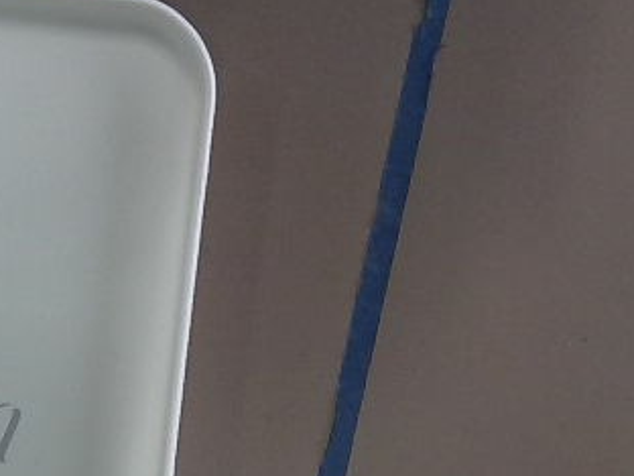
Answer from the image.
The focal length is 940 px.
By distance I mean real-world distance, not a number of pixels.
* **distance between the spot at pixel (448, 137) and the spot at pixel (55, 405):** 0.171 meters.
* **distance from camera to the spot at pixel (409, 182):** 0.344 meters.
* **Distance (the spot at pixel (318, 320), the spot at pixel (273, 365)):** 0.023 meters.
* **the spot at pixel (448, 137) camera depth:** 0.345 meters.
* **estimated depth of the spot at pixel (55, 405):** 0.332 meters.
